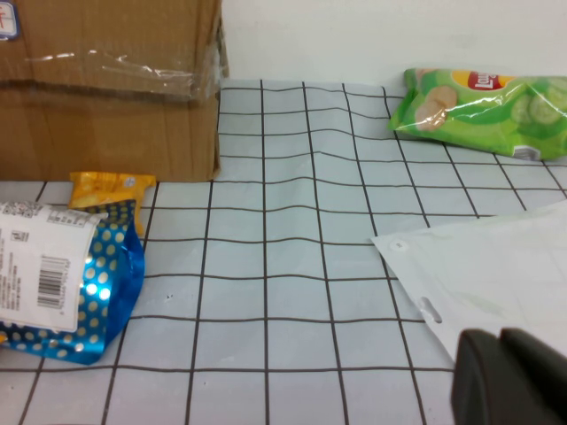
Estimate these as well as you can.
Input: Distance from camera: which is greater, the green chips bag near 482,111 or the white bag near 497,266?
Output: the green chips bag
Input: The blue-dotted bag near 62,282 — depth in cm? Round it.
Output: roughly 34 centimetres
Input: Depth-wise, which is further back, the spot at 285,411 or the yellow packet near 111,189?
Output: the yellow packet near 111,189
